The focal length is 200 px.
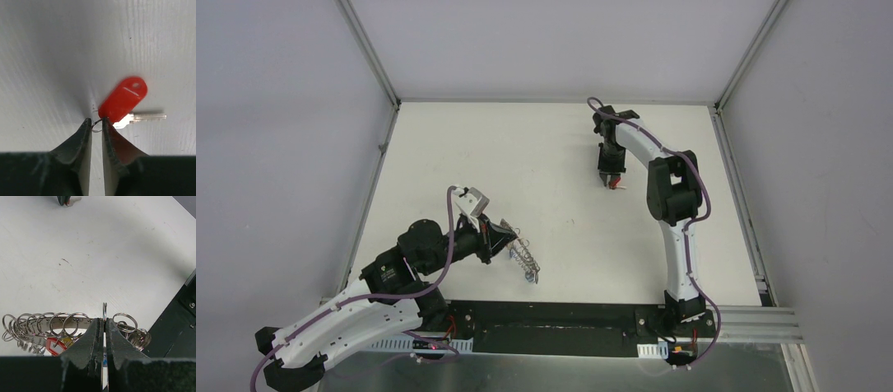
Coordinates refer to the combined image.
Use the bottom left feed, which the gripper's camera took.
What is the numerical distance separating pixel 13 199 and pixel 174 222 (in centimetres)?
46.9

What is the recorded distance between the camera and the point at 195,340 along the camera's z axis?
0.449 m

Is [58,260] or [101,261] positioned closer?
[58,260]

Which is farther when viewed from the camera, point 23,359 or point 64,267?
point 64,267

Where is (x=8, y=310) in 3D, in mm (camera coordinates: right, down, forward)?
(-157, 30, 347)

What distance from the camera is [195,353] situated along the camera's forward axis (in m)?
0.434

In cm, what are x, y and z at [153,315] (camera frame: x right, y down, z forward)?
(12.8, 5.0, 44.1)

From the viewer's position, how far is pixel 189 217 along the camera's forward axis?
2.165ft

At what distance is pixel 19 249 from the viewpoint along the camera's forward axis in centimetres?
40.4

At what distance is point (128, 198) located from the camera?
0.591m

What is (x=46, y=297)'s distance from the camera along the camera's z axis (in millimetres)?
380

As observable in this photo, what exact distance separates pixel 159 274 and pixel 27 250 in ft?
1.053

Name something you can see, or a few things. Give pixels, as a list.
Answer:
- keyring (63, 323)

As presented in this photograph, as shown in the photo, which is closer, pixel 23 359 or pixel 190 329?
pixel 23 359

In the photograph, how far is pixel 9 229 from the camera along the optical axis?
0.416m

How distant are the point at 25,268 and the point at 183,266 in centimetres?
41.5

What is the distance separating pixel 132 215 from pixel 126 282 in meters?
0.229

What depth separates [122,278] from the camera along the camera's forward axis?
0.457 metres
